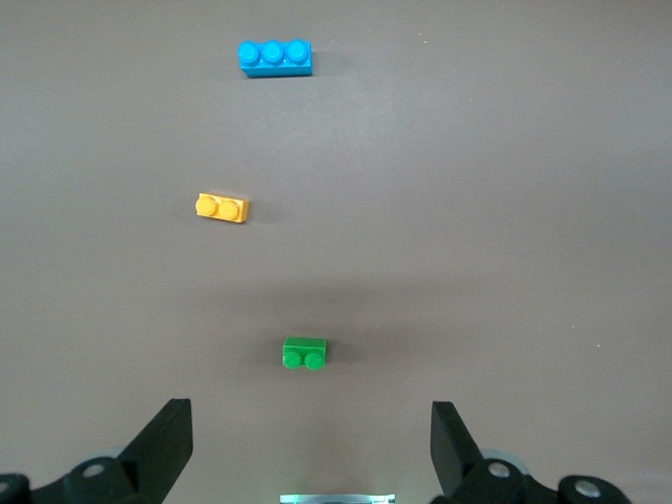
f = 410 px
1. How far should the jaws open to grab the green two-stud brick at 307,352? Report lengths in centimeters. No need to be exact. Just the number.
4
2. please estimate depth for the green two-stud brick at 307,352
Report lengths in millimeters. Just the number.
597
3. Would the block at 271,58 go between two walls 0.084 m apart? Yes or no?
yes
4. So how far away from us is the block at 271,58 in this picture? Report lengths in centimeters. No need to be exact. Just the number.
52
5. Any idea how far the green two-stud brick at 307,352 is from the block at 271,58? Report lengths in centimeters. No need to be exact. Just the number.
41
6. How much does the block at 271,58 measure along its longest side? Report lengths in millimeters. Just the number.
93
